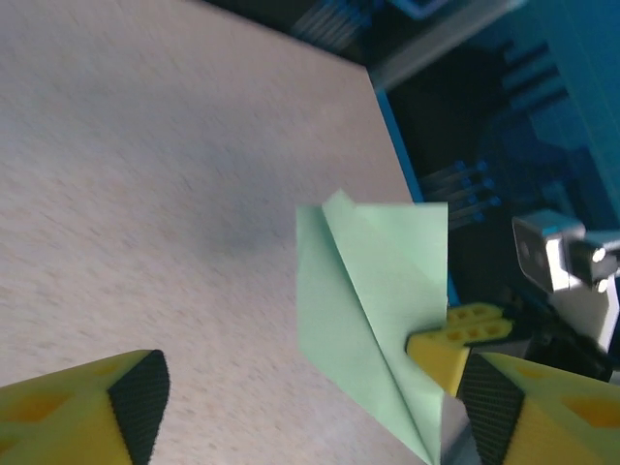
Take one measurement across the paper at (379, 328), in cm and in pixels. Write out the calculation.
Physical span ≈ 8.8 cm
Edge pixels: (298, 328), (428, 328)
Span in pixels = 428 − 298 = 130 px
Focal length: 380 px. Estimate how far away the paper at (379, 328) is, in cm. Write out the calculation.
Distance from the camera = focal length × physical span / span in pixels = 380 × 8.8 / 130 = 25.7 cm
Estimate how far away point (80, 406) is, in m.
0.064
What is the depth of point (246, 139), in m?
0.486
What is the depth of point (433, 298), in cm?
24.3
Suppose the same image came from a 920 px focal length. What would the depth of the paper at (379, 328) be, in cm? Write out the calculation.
Distance from the camera = focal length × physical span / span in pixels = 920 × 8.8 / 130 = 62.3 cm
